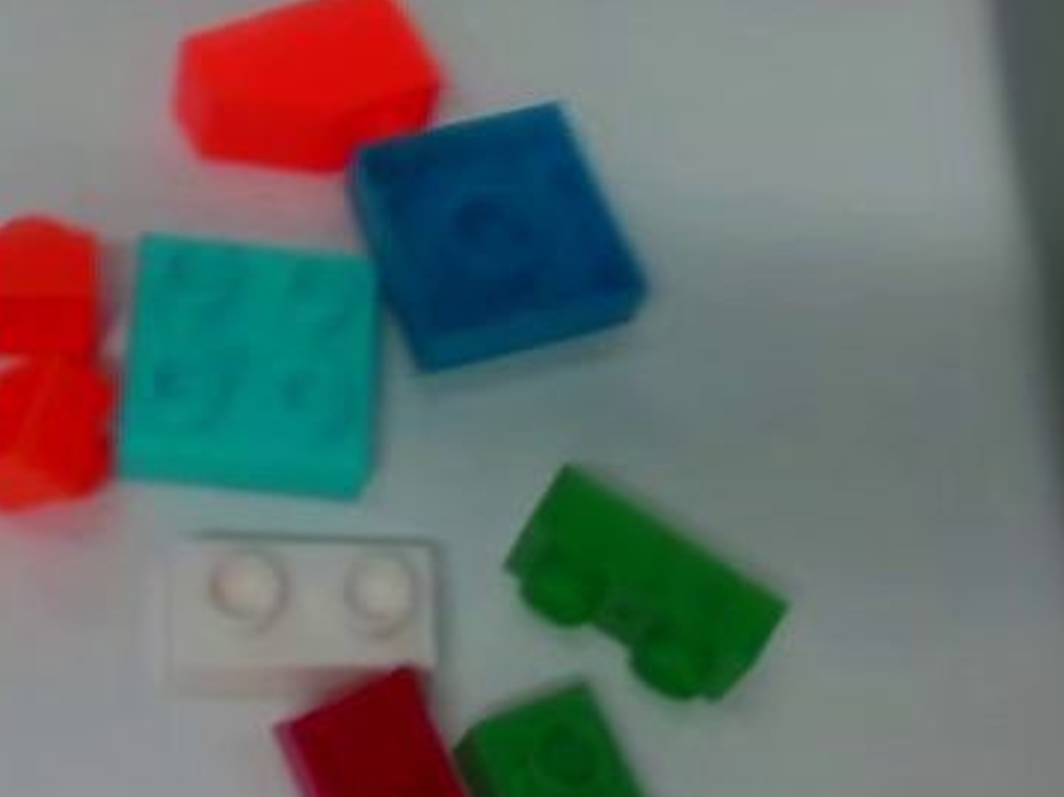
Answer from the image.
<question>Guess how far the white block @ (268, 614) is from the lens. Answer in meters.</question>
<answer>Looks like 0.210 m.</answer>
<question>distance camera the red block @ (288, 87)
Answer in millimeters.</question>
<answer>Roughly 241 mm from the viewpoint.</answer>
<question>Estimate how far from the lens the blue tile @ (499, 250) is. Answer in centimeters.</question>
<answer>Estimated at 24.0 cm.</answer>
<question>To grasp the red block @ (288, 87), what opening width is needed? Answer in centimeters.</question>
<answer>It's about 2.4 cm across.</answer>
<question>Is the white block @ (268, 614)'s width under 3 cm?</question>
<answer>Yes.</answer>
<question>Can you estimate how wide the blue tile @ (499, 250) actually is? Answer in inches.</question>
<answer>Just about 1.3 in.</answer>
